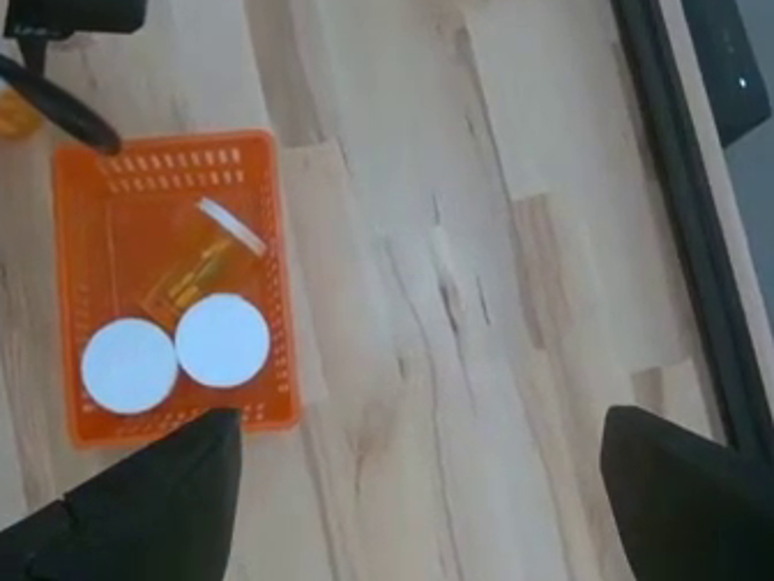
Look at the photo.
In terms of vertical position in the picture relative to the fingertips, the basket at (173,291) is further up.
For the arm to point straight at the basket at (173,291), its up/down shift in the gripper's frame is 8.4 cm down.
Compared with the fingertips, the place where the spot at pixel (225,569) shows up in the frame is lower.
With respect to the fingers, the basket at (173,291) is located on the left.
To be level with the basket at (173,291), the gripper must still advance 30.0 cm.
